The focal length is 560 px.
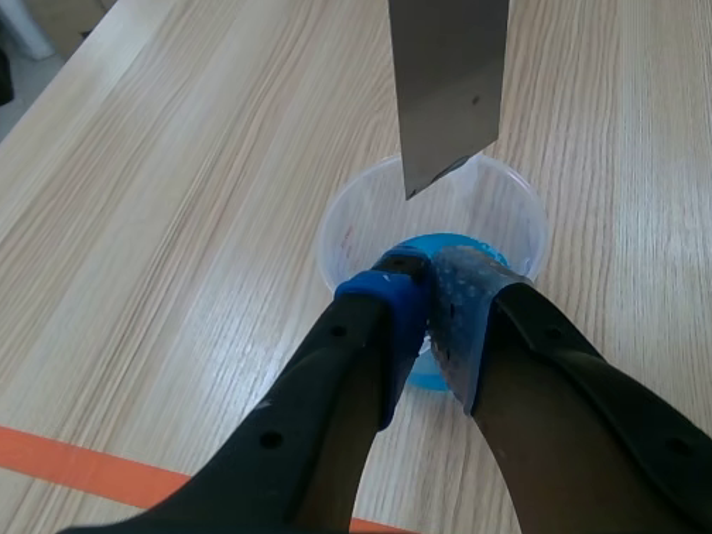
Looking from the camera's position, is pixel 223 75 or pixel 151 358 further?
pixel 223 75

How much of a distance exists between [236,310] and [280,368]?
0.051 metres

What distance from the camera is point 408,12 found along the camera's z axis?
0.136 meters

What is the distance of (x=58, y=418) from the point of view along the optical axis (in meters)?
0.315

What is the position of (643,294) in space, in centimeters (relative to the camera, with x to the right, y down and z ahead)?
(15.1, 1.4, 28.5)

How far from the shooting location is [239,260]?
354 mm

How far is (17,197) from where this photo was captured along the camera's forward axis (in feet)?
1.441

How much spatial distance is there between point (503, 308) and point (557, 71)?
359 mm

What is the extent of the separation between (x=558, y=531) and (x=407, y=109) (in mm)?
115

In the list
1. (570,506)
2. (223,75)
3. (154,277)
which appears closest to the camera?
(570,506)

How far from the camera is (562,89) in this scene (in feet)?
1.266

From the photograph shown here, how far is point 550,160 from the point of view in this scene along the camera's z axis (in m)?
0.350

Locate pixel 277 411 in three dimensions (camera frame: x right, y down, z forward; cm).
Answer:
(-1.0, 1.8, 7.1)

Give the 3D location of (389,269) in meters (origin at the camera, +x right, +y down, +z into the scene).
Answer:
(0.007, 0.000, 0.113)

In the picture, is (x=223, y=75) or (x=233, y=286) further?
(x=223, y=75)

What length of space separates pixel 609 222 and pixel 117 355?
298 millimetres

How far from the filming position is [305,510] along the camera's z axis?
0.061 m

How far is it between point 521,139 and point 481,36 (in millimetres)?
222

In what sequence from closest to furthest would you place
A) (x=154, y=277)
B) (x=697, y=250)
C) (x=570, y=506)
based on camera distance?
(x=570, y=506) → (x=697, y=250) → (x=154, y=277)

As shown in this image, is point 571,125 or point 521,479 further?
point 571,125

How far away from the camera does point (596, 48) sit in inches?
15.88

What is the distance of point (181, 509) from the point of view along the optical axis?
0.187 feet

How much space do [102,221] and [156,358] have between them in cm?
13.3
